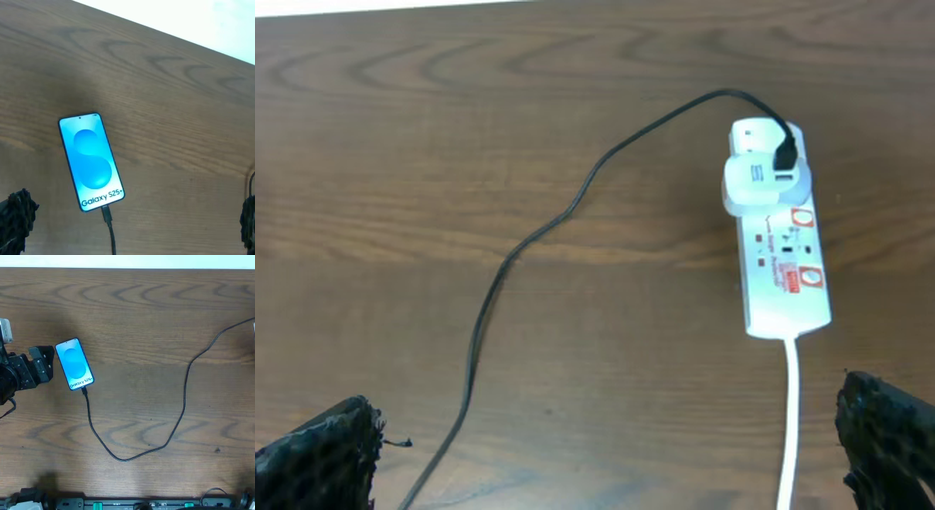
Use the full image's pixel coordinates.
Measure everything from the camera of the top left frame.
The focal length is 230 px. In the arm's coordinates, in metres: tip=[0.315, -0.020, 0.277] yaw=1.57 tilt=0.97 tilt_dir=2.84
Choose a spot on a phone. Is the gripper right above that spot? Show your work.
Phone: pixel (91, 162)
Where the gripper would land: (59, 229)
Error right in the picture ~ 0.034 m
Error up in the picture ~ 0.100 m
Picture right, in the arm's axes = (cos(yaw), sin(yaw)) = (cos(1.57), sin(1.57)) = (0.001, 1.000)
Picture up, in the arm's axes = (-sin(yaw), cos(yaw)) = (-1.000, 0.001)
Move = error right * picture right + error up * picture up = 0.034 * (0.001, 1.000) + 0.100 * (-1.000, 0.001) = (-0.100, 0.034) m
New position = tip + move = (0.315, -0.020) + (-0.100, 0.034) = (0.215, 0.014) m
Length of the move = sqrt((-0.100)**2 + 0.034**2) = 0.106 m
Lined up (within 0.02 m)? 0.106 >= 0.02, so no
